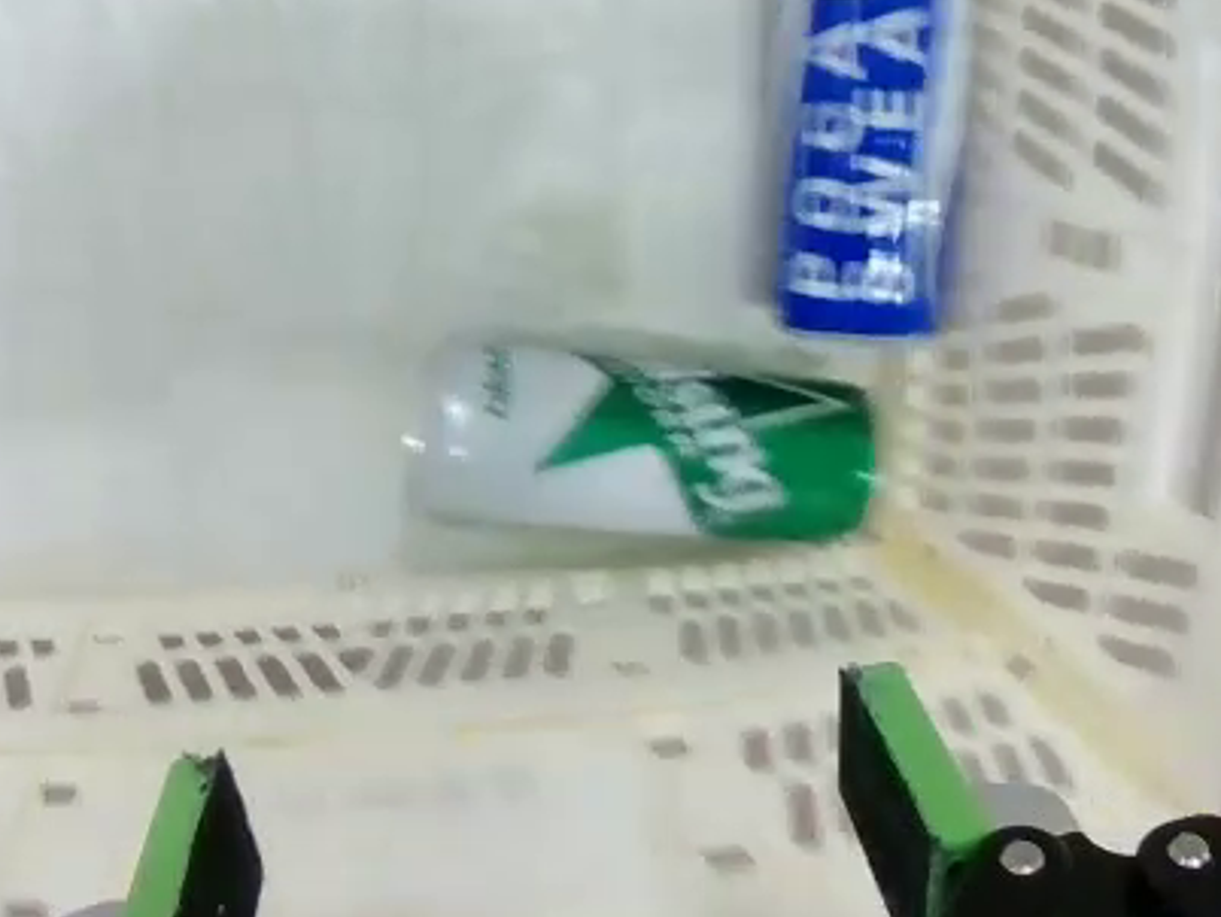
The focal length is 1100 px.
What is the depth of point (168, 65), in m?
0.293
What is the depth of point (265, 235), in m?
0.310
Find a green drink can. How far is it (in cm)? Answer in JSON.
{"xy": [645, 444], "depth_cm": 29.7}
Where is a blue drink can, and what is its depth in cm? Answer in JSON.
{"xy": [873, 144], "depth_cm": 27.9}
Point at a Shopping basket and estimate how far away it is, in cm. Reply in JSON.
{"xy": [95, 159], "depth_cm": 29.7}
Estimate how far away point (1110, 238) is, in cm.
23.8
